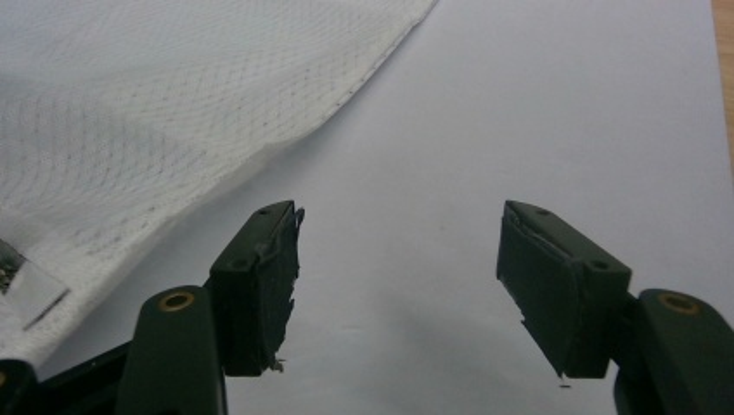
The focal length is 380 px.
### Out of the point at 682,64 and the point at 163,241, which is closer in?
The point at 163,241

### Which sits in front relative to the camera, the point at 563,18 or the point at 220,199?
The point at 220,199

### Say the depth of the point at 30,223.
Approx. 15.3 cm

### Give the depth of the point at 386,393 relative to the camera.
Approx. 12.6 cm

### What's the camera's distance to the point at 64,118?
Approx. 18.8 cm

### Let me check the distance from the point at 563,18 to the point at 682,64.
Approx. 7.9 cm

